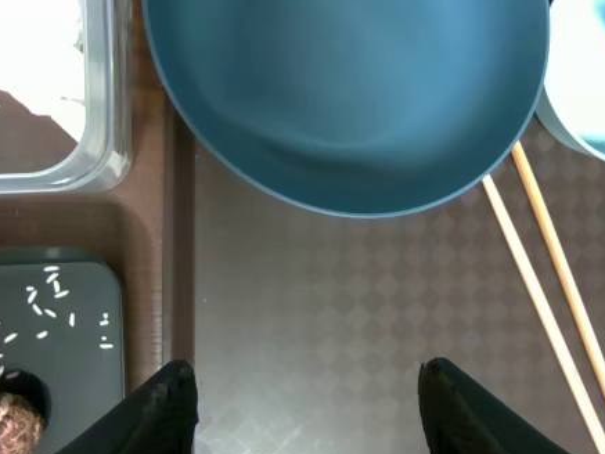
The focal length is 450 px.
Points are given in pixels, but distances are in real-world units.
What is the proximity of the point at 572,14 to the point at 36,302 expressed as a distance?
351 millimetres

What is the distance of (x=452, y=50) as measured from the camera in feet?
0.89

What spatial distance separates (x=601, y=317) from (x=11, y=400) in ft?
1.11

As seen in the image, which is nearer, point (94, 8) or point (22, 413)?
point (94, 8)

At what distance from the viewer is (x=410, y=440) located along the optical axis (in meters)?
0.26

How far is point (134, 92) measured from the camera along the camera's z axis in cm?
24.1

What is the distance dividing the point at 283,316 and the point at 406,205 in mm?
91

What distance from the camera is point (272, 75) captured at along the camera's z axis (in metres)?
0.25

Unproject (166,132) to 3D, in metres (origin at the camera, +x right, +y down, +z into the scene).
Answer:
(-0.073, -0.051, 0.242)

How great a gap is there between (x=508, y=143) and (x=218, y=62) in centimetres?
15.8

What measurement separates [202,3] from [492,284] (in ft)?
0.76

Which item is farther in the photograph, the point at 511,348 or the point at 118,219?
the point at 511,348

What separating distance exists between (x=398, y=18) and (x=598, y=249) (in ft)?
0.64

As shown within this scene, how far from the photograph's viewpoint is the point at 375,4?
263 millimetres

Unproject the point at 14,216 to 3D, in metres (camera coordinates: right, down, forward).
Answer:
(-0.147, -0.005, 0.230)

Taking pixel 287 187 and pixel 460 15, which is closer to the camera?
pixel 287 187

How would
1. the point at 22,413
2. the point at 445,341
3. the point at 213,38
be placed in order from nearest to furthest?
1. the point at 22,413
2. the point at 213,38
3. the point at 445,341

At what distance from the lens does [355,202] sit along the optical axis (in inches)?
8.75

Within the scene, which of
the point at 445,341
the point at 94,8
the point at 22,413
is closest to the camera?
the point at 94,8

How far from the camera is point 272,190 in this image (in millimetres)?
208

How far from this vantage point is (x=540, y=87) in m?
0.23

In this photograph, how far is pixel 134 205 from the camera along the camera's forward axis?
0.24 meters

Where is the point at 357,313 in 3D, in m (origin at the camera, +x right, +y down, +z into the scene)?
(0.032, 0.049, 0.257)
